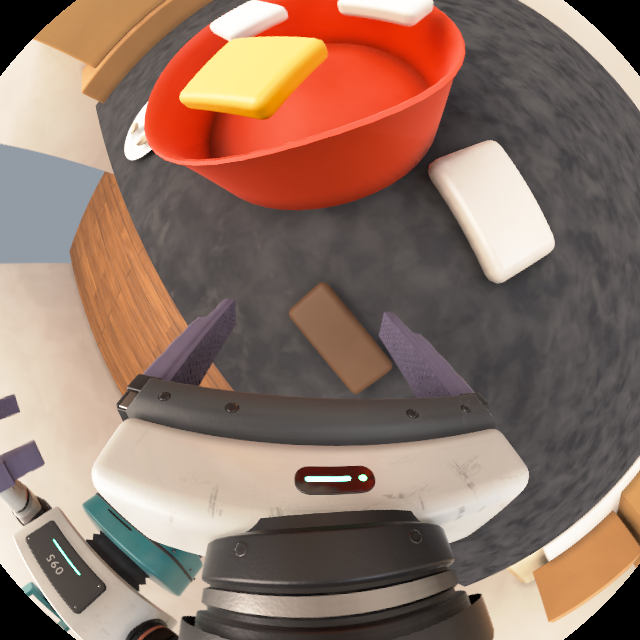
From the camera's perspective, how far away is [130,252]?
1.281 meters

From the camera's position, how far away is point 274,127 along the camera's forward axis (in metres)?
0.265

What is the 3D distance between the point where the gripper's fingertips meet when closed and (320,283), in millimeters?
75

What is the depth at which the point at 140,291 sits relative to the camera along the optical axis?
128.3 centimetres

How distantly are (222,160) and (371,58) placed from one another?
33.8cm

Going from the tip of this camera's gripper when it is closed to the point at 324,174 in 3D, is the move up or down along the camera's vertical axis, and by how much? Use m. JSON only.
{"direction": "up", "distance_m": 0.126}

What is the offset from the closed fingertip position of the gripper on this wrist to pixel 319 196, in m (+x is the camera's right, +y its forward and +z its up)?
(0.008, 0.027, 0.130)

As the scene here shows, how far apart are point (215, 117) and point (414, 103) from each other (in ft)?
1.164

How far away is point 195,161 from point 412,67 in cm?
35.3

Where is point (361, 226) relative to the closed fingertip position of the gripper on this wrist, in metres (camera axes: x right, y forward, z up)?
(0.057, 0.056, 0.107)

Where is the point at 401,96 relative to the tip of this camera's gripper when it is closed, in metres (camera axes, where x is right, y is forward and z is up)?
(0.121, 0.012, 0.307)

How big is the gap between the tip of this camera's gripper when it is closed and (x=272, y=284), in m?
0.111

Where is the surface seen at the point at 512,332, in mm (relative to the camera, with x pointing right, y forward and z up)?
(239, 235, -16)

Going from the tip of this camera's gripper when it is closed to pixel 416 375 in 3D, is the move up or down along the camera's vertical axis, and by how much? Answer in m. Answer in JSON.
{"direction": "down", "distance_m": 0.036}

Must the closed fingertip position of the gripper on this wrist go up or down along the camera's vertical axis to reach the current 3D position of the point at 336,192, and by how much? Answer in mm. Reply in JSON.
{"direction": "up", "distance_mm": 132}

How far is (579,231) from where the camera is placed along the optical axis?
187mm

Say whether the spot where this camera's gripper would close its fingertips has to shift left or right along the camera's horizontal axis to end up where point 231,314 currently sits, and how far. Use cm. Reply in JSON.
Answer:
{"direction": "left", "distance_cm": 6.2}

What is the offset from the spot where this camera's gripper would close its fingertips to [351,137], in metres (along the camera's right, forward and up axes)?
(0.031, -0.072, 0.127)

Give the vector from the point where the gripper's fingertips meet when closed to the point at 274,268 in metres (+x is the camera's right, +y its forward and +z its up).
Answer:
(-0.048, 0.086, 0.063)

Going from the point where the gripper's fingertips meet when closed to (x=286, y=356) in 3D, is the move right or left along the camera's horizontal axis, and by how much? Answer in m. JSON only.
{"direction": "left", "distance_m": 0.034}
